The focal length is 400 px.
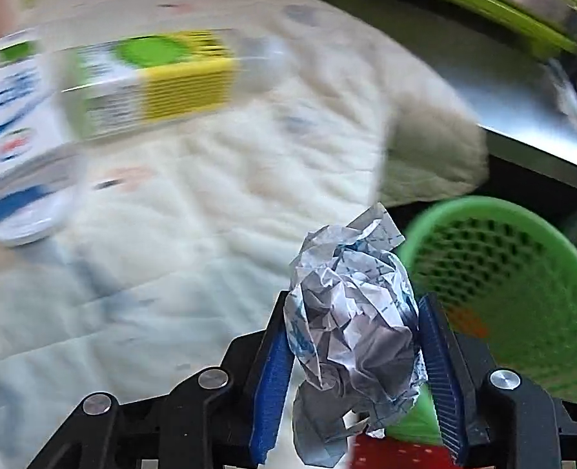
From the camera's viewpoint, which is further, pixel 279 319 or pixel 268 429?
pixel 279 319

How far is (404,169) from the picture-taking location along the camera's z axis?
1.412ft

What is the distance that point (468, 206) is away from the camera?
1.213 feet

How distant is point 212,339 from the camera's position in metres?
0.19

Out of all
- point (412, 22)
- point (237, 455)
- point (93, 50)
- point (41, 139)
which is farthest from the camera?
point (412, 22)

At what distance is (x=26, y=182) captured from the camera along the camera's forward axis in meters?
0.18

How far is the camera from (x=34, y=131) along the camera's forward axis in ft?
0.58

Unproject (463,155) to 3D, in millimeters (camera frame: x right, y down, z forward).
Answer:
(178, -80, 374)

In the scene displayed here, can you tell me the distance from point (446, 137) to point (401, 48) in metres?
0.11

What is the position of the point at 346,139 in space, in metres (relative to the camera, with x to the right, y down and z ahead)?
(0.042, -0.069, 0.281)

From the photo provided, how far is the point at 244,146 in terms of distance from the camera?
25.9 centimetres

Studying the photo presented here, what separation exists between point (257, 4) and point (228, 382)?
390mm

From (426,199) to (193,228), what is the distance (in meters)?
0.33

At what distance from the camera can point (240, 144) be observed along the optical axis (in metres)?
0.26

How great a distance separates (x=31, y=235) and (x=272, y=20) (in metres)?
0.28

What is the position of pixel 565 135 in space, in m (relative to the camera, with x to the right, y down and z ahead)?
(0.323, -0.114, 0.375)

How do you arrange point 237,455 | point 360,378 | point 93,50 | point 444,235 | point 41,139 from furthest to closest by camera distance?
point 444,235 > point 93,50 > point 41,139 > point 360,378 > point 237,455

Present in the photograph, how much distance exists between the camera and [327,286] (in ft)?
0.36

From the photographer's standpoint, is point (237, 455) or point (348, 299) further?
point (348, 299)

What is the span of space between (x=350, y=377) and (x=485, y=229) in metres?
0.35

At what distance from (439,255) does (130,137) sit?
34.0 cm

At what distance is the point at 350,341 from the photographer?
10.6 cm

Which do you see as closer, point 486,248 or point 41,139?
point 41,139
